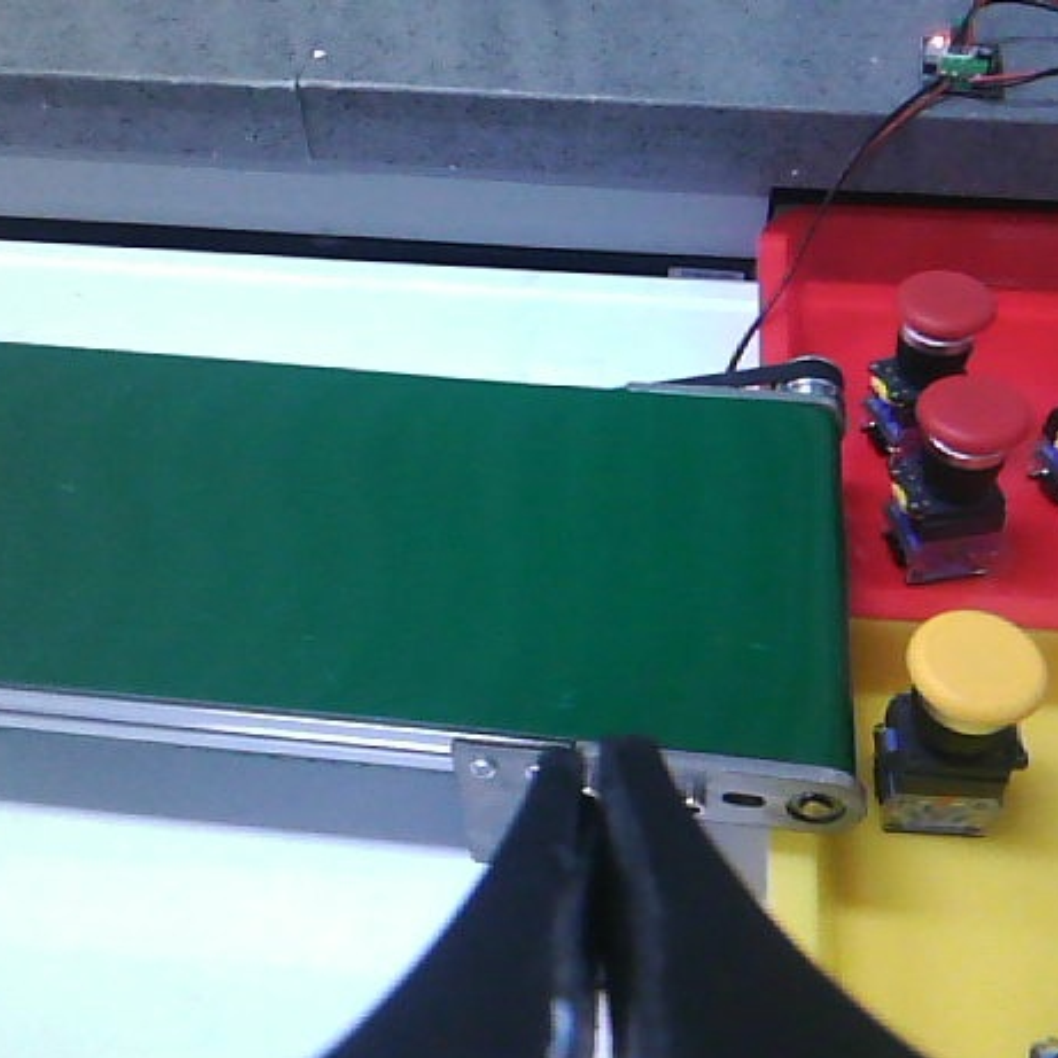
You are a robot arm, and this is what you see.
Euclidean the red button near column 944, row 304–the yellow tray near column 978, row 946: 23 cm
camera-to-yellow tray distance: 34 cm
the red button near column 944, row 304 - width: 3 cm
